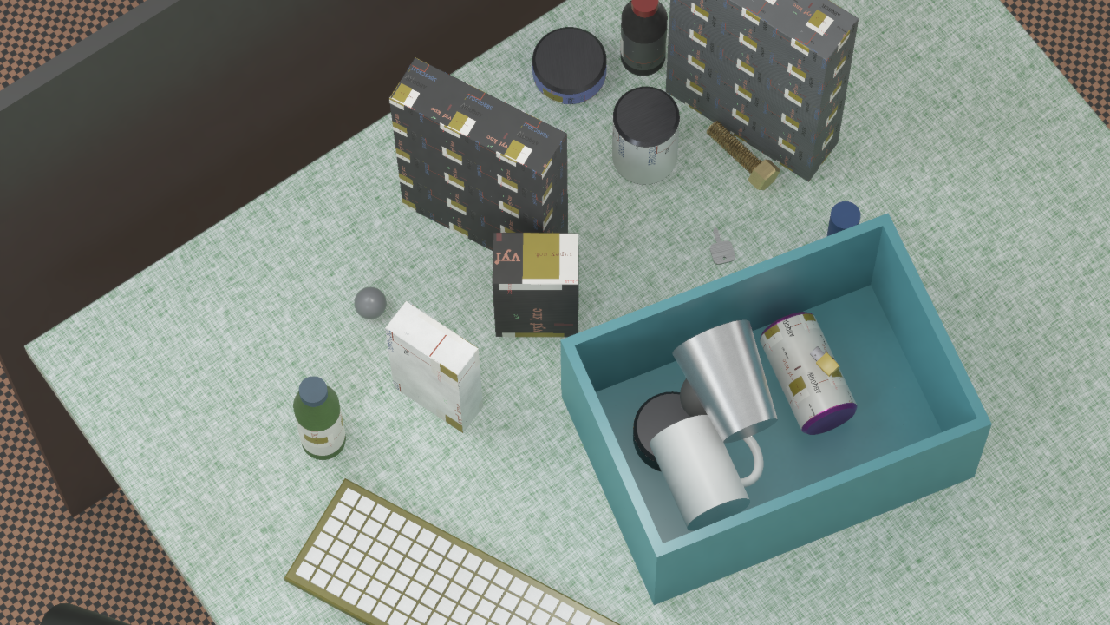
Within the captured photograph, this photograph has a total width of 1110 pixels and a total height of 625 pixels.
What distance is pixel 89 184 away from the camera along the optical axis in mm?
3780

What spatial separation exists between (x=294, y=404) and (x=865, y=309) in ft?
2.130

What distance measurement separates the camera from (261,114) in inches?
153.86

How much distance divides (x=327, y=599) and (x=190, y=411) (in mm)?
270

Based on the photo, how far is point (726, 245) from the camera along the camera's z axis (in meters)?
3.784

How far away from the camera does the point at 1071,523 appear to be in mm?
3663

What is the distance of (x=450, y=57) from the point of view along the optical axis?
4.110 metres

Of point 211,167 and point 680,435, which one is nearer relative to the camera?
point 680,435

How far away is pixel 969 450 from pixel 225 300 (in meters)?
0.844

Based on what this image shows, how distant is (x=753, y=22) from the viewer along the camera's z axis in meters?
3.561

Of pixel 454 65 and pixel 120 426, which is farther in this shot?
pixel 454 65

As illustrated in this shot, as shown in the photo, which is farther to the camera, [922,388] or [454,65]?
[454,65]

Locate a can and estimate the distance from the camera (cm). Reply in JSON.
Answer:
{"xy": [802, 374], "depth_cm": 365.8}

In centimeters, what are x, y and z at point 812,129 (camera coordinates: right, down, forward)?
(28.2, -19.9, 369.0)

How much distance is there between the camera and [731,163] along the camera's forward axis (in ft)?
12.548

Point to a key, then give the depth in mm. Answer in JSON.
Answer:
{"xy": [721, 250], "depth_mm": 3782}

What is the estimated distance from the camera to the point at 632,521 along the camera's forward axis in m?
3.548

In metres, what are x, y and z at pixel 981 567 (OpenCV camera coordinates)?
(0.460, 0.275, 3.645)

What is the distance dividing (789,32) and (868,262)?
11.92 inches
